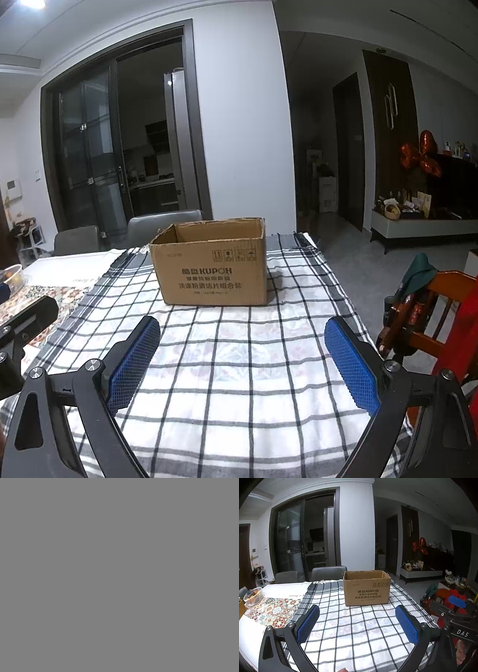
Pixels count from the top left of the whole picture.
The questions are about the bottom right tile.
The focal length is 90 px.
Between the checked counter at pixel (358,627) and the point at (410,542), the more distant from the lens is the point at (410,542).
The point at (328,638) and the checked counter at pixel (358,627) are 13 centimeters apart.
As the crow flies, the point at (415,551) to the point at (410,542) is 31 centimeters.
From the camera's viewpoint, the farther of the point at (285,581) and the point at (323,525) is the point at (323,525).
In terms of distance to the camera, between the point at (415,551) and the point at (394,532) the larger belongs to the point at (394,532).
